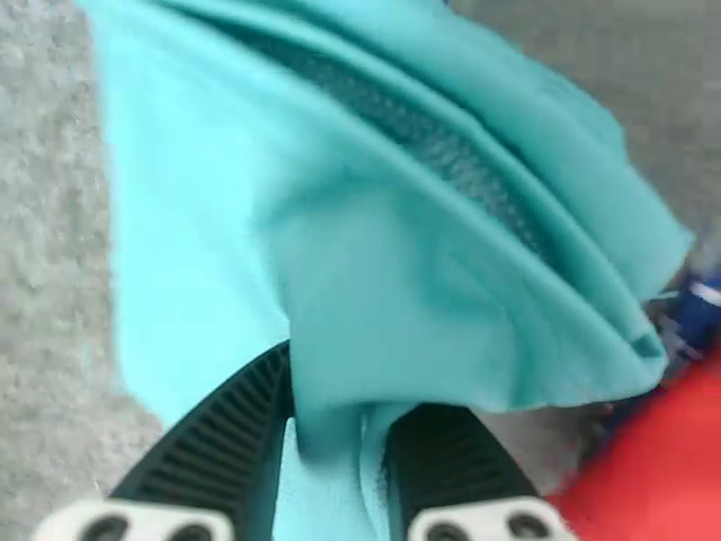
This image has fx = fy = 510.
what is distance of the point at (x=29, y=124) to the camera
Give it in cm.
16.2 centimeters
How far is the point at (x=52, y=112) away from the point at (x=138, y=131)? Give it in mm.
34 millimeters
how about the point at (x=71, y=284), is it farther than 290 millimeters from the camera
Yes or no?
no
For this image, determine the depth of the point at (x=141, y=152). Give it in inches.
6.0 inches
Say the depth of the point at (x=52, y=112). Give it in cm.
16.0 centimeters
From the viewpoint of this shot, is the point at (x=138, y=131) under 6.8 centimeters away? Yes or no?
no
